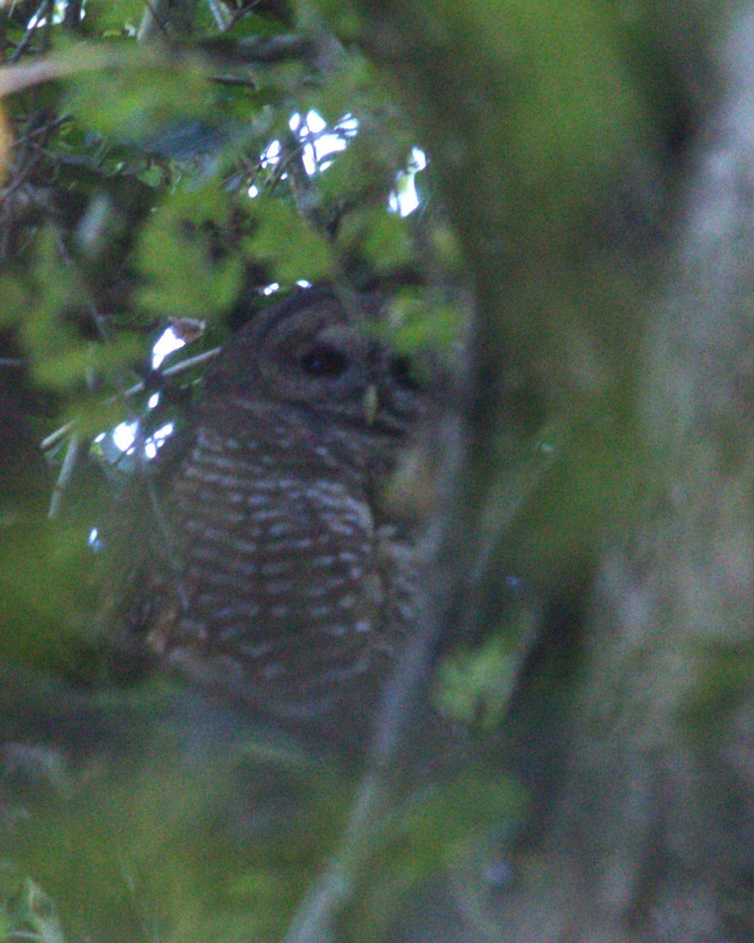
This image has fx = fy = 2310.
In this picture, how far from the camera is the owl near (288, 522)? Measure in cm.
175.6

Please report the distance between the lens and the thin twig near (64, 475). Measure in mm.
1856

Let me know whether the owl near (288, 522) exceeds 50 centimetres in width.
No.

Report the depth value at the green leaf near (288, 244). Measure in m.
1.277

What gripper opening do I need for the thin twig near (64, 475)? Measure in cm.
0.9

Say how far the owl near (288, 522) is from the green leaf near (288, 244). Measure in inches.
19.9

